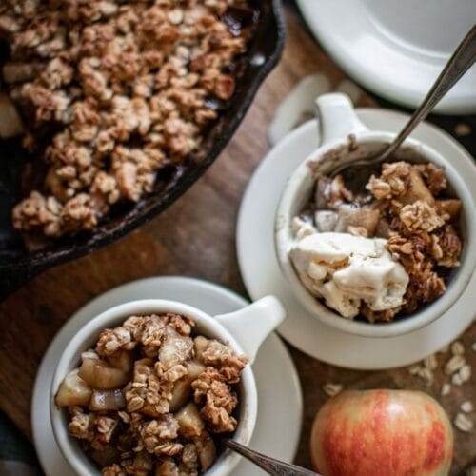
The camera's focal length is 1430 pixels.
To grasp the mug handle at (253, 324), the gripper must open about 19 mm.
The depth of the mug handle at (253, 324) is 725 mm.
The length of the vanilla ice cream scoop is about 61 mm.
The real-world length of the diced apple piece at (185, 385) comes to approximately 28 mm.
